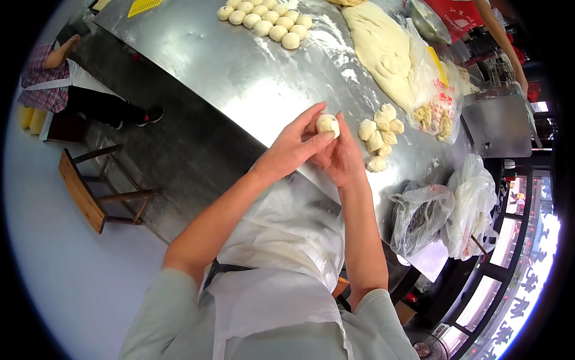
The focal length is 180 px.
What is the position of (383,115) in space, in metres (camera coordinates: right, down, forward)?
(0.253, -0.152, 0.404)

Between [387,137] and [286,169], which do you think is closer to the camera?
[286,169]

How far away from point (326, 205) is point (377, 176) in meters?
0.230

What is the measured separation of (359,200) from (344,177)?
0.049 metres

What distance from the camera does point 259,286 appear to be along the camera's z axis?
0.838 feet

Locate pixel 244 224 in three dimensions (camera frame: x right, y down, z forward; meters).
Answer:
(-0.098, 0.123, 0.439)

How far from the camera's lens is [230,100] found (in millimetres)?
361

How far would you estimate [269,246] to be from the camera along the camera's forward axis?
41.3cm

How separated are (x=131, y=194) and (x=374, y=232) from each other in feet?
4.850

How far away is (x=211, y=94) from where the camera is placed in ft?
1.154

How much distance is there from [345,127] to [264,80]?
8.35 inches

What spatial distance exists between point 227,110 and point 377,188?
41.2cm

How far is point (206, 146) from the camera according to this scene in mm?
1140

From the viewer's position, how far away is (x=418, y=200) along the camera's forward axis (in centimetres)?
38.7

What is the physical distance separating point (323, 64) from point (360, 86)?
0.113 meters

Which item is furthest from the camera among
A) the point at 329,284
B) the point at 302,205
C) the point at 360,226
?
the point at 302,205

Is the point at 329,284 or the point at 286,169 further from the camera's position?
the point at 329,284

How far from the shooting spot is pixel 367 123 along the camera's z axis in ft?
1.328

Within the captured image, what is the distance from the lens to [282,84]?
385 mm

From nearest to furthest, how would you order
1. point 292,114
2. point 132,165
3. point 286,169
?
point 286,169 → point 292,114 → point 132,165

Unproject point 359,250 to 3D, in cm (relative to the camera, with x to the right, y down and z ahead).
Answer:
(14.4, 14.5, 31.3)

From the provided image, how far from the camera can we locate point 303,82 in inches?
15.38

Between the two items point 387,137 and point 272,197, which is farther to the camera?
point 272,197
